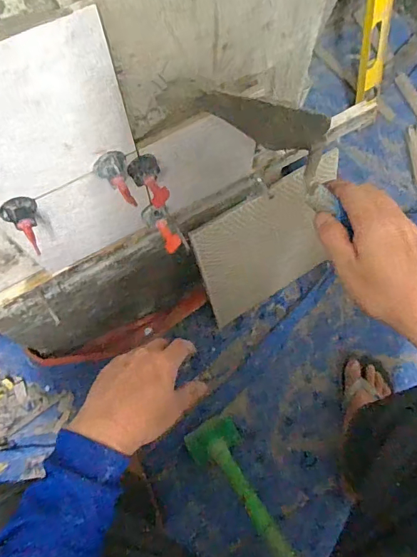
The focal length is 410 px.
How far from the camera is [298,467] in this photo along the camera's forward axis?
789 mm

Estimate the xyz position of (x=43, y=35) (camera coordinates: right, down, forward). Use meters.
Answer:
(-0.104, -0.153, 0.262)

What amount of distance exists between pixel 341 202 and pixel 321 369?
22.06 inches

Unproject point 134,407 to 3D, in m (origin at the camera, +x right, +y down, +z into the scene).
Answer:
(-0.063, 0.111, 0.357)

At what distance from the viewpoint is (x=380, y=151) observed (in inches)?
41.05

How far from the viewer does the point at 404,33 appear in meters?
1.147

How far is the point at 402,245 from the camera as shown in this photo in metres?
0.334

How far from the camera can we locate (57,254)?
18.92 inches

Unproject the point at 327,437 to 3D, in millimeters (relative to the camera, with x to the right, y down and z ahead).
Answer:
(233, 310, 810)

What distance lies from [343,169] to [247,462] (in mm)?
699

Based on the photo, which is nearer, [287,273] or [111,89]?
[111,89]

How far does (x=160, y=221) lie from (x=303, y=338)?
0.495m

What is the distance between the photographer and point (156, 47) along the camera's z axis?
0.336 meters

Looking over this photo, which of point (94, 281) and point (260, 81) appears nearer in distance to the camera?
point (260, 81)

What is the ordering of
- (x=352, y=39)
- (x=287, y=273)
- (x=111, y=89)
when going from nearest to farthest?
(x=111, y=89)
(x=287, y=273)
(x=352, y=39)

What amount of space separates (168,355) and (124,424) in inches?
3.35

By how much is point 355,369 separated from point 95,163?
0.679 m

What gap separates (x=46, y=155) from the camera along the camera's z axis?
344 mm

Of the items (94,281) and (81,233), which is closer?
(81,233)

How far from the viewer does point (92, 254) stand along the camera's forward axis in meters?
0.532

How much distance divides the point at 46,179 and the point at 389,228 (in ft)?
0.975

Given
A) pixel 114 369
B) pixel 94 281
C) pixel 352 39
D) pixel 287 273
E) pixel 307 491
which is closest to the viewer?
pixel 114 369

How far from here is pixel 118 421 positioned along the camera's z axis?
342 mm
